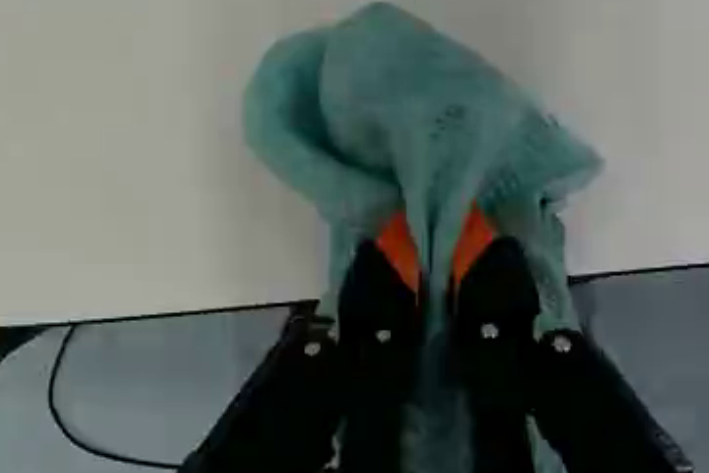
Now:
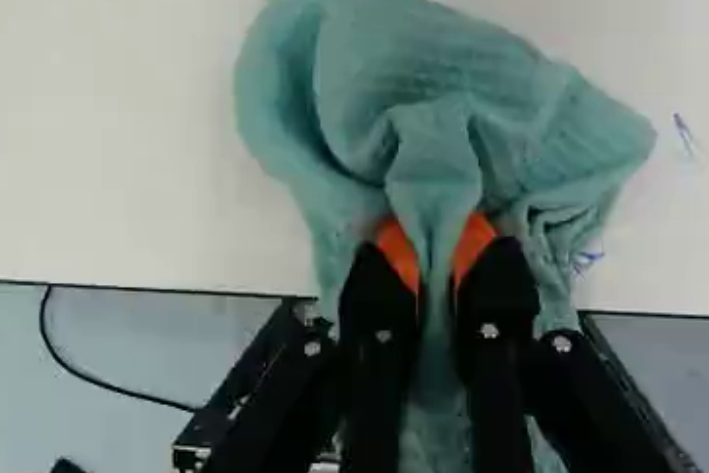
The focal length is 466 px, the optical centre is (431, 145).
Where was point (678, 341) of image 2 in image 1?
[679, 332]
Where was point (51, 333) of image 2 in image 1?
[60, 409]
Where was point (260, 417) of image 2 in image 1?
on the gripper
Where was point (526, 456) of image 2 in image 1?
on the gripper
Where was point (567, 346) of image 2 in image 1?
on the gripper
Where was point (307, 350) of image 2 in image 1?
on the gripper
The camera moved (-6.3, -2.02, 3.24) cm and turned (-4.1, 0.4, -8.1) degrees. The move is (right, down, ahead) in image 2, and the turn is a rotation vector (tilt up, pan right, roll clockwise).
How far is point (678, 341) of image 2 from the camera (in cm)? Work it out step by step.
Same point in image 1: (679, 332)
Lens distortion: small
Without the rotation = (679, 332) rotated by (4.1, -0.4, 8.1) degrees = (642, 325)
Shift in x = 642 − 678 = -36 px
Pixels from centre = 642 − 431 = 211 px
Depth = (focal length × move right − pixels from centre × move ahead) ÷ shift = (466 × (-6.3) − 211 × 3.24) ÷ (-36) = (-2935.8 − 683.64) ÷ (-36) = -3619.44 ÷ (-36) = 100.5 cm
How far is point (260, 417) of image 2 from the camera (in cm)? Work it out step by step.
Same point in image 1: it moves with the camera, so can't triangulate
Depth ≈ 10.5 cm
